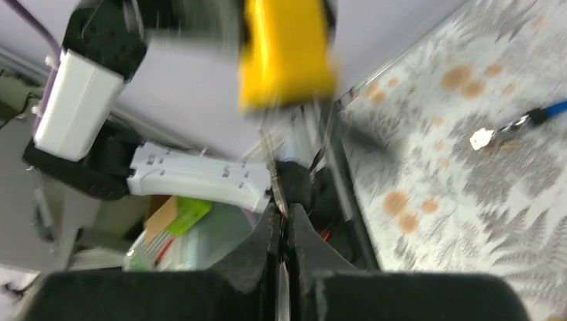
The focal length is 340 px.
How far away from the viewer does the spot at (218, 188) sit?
466 mm.
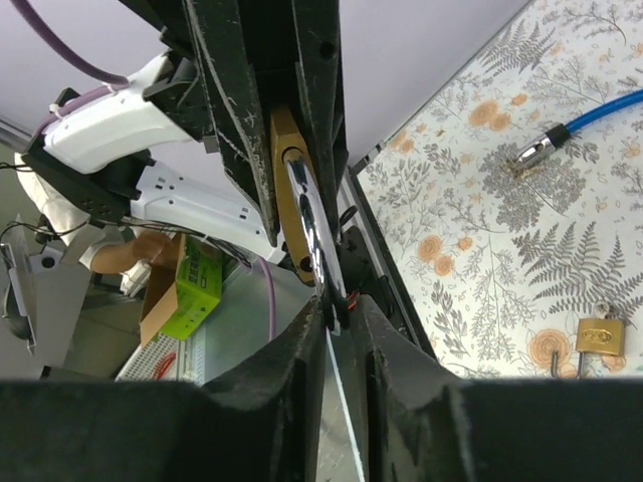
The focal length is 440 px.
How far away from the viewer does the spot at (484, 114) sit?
625 mm.
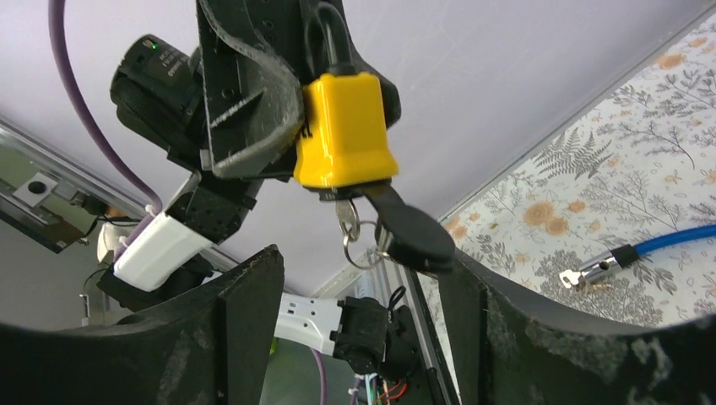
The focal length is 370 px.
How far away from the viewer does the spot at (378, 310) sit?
506 mm.
